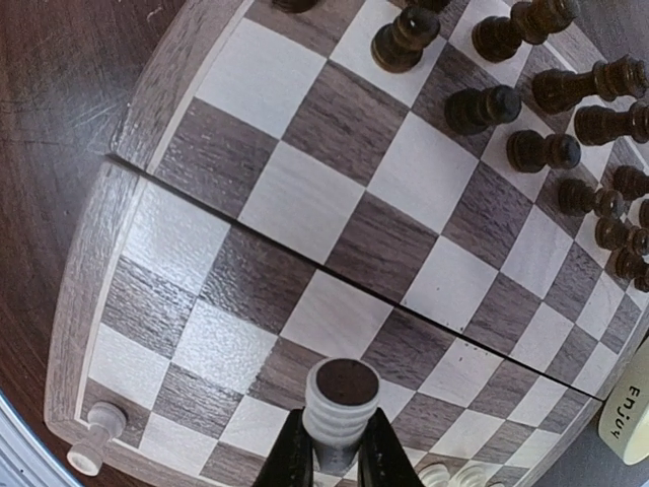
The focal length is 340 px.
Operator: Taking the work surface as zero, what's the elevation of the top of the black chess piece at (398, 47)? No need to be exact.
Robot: 5 centimetres
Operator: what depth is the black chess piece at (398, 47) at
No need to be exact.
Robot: 9 centimetres
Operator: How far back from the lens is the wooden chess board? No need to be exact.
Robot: 10 centimetres
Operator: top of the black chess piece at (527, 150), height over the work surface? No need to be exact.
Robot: 5 centimetres
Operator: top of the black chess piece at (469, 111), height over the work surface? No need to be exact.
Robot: 5 centimetres
